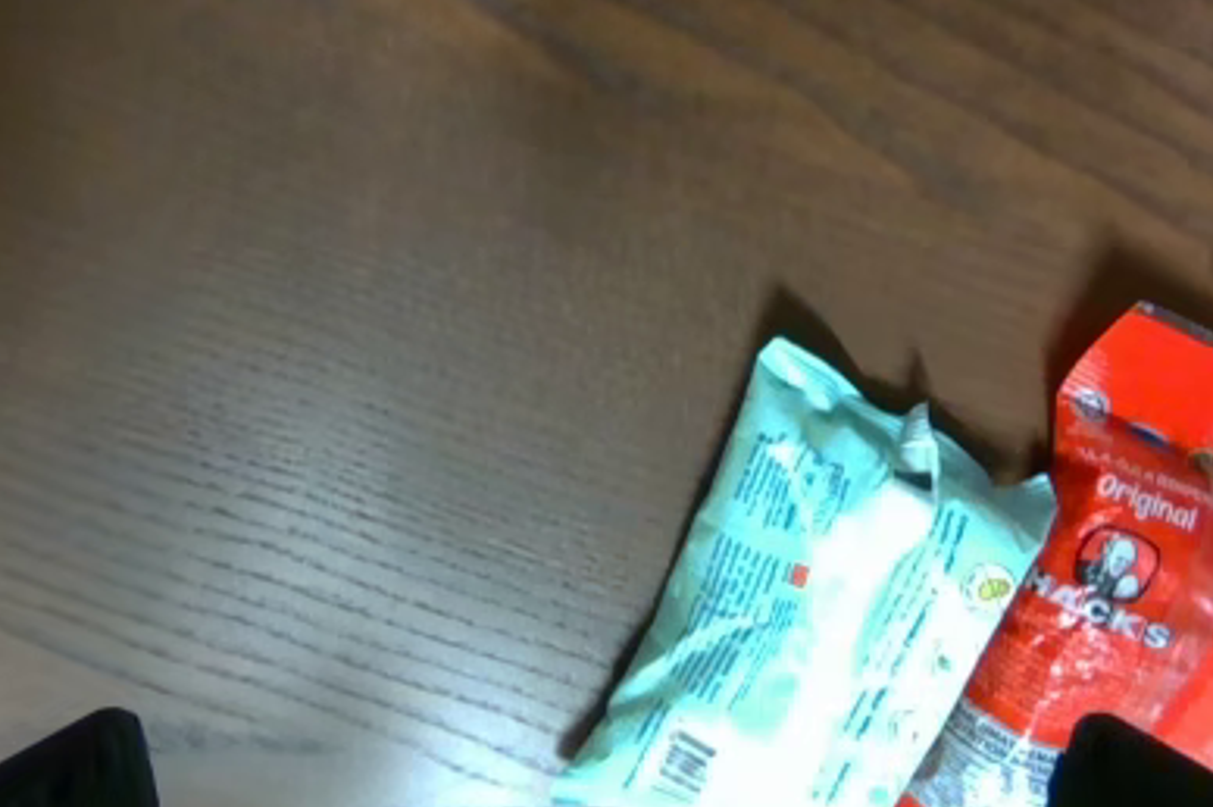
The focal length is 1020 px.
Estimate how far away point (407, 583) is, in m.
0.263
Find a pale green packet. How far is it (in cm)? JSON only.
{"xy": [861, 548], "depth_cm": 23.7}
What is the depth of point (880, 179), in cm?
24.8
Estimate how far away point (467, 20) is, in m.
0.237
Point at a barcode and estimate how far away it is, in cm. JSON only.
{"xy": [689, 758], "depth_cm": 25.1}
